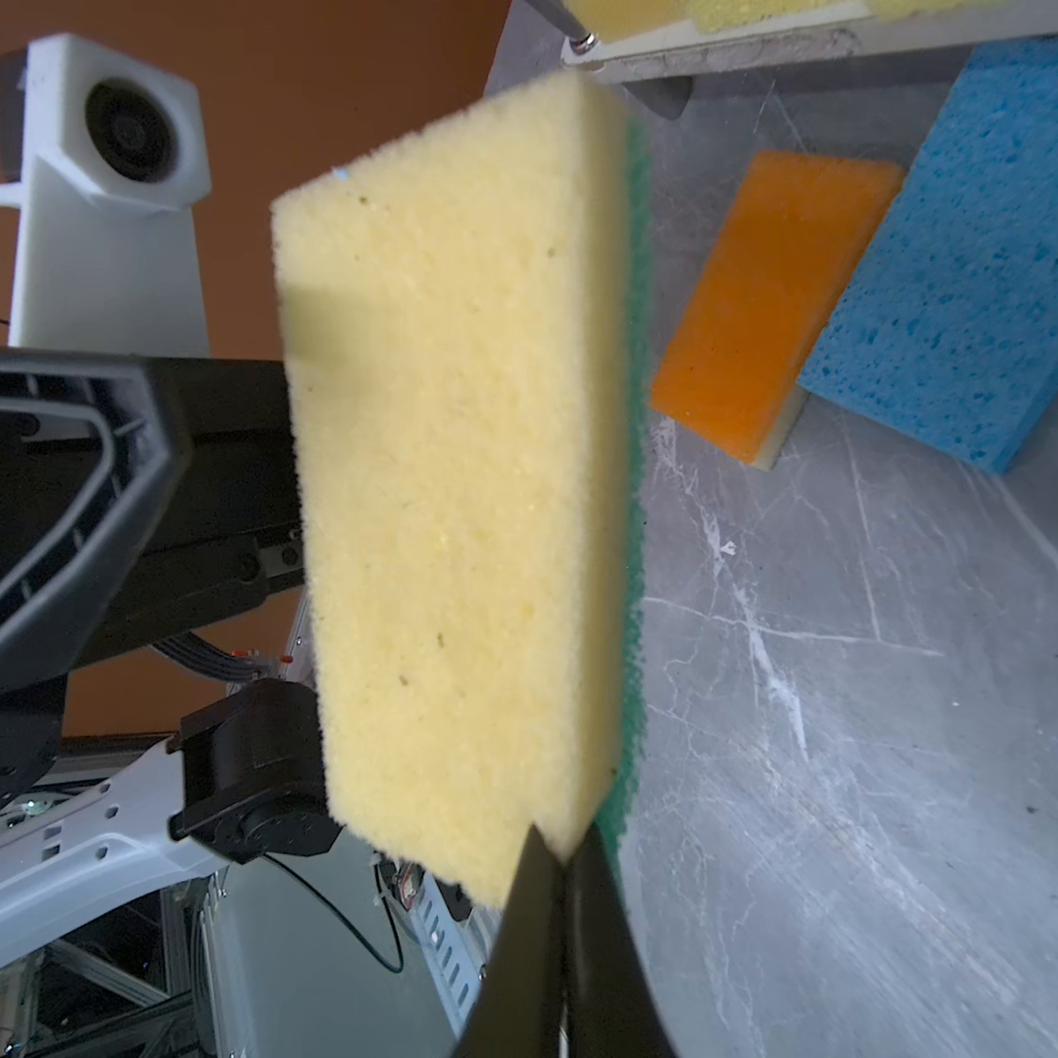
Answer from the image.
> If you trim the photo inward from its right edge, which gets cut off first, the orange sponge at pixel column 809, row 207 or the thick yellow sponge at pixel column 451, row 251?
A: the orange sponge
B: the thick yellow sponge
A: the orange sponge
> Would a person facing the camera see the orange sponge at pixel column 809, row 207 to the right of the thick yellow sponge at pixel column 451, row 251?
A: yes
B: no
B: no
